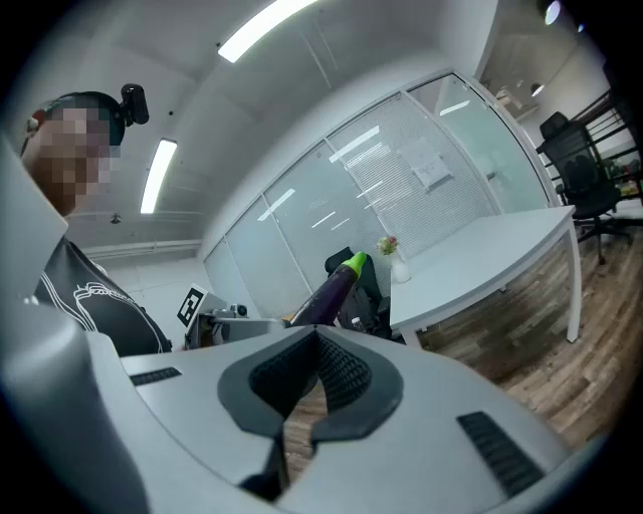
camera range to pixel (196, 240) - 2.75 m
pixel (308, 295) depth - 1.90 m
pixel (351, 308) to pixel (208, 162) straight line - 3.29 m
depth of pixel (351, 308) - 1.34 m
